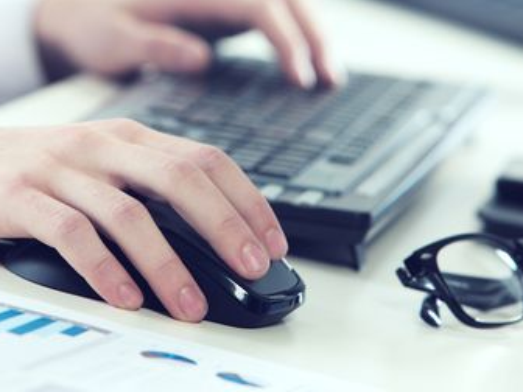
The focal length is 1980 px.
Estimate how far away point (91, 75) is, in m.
1.117
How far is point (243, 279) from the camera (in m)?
0.761
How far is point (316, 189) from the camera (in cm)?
84.6
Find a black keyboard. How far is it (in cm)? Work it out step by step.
Location: (307, 136)
Edge pixels: (98, 111), (428, 154)
Span in pixels = √((428 - 98)² + (154 - 111)²) = 333 px
True span ≈ 16.0 cm
Distance = focal length · true span / span in pixels = 1980 · 16.0 / 333 = 95.1 cm
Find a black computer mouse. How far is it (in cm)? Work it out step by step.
Location: (200, 263)
Edge pixels: (7, 254), (302, 294)
Span in pixels = √((302 - 7)² + (294 - 254)²) = 298 px
True span ≈ 11.5 cm
Distance = focal length · true span / span in pixels = 1980 · 11.5 / 298 = 76.4 cm
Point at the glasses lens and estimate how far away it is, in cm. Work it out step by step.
Location: (484, 280)
Edge pixels: (447, 245), (522, 316)
Span in pixels = √((522 - 447)² + (316 - 245)²) = 103 px
True span ≈ 4.2 cm
Distance = focal length · true span / span in pixels = 1980 · 4.2 / 103 = 80.7 cm
